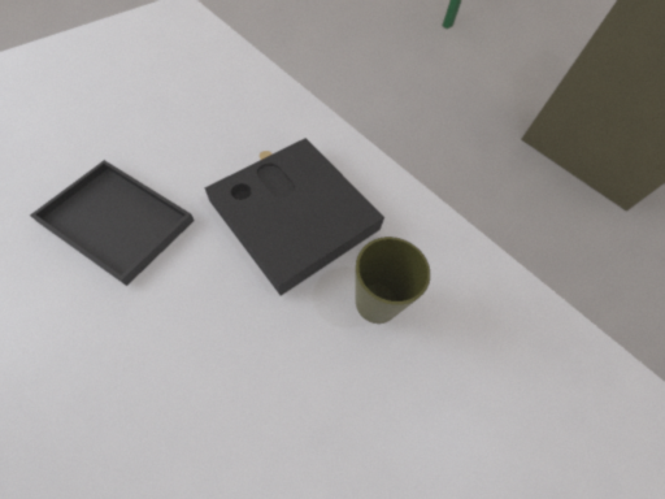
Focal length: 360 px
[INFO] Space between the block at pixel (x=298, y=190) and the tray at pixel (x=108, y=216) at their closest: 1 inch
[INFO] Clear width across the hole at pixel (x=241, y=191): 1 inch
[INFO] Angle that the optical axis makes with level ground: 60°
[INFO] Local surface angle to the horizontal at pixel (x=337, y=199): 0°
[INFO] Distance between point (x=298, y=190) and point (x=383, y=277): 6 inches
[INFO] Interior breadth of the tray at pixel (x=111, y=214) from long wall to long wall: 4 inches
